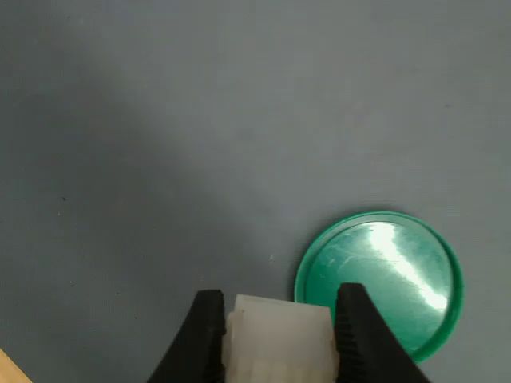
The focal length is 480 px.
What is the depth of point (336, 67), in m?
0.249
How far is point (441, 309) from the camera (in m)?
0.259
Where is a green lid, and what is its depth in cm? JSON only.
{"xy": [387, 251], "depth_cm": 25.6}
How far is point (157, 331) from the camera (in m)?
0.266
